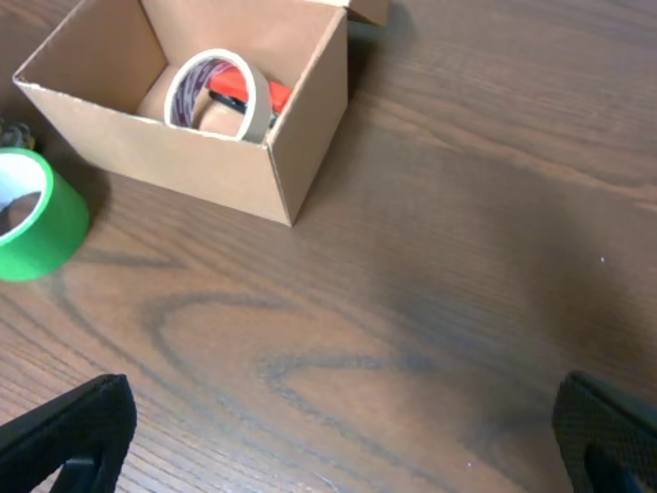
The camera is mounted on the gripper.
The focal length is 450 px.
greater camera distance (pixel (44,123), pixel (156,395))	pixel (44,123)
pixel (612,86) depth estimate (inches)	15.7
farther one between pixel (26,23) and pixel (110,340)	pixel (26,23)
